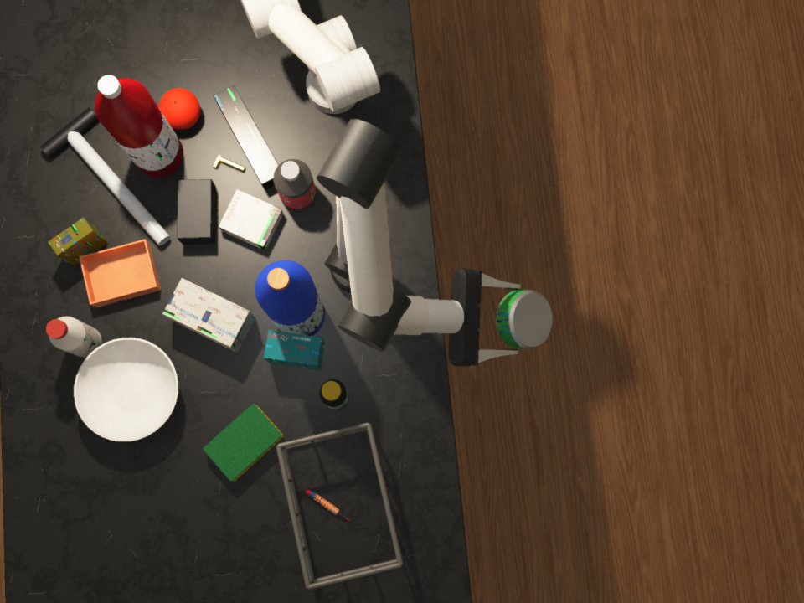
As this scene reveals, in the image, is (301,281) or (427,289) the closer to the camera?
(301,281)

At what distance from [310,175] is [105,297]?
41.8 cm

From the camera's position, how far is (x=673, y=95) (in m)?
2.64

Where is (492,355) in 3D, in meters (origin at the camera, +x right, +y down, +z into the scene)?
(0.127, 0.076, 1.376)

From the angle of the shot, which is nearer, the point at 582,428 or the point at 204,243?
the point at 204,243

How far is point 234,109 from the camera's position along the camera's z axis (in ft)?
5.66

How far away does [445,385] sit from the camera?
66.06 inches

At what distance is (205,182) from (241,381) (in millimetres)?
348

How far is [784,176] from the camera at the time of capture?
8.544ft

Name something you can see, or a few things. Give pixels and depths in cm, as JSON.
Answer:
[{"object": "sponge", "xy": [243, 442], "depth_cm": 162.9}]

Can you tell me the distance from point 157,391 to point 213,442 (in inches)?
5.41

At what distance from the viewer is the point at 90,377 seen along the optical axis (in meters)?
1.65

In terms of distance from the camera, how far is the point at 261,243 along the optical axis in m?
1.69

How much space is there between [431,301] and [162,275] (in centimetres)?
61.3

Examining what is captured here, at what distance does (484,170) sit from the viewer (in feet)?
8.54

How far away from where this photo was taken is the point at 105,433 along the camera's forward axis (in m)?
1.62

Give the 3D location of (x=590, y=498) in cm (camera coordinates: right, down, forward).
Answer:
(46.9, 49.2, 245.3)

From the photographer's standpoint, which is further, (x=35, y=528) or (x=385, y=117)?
(x=385, y=117)
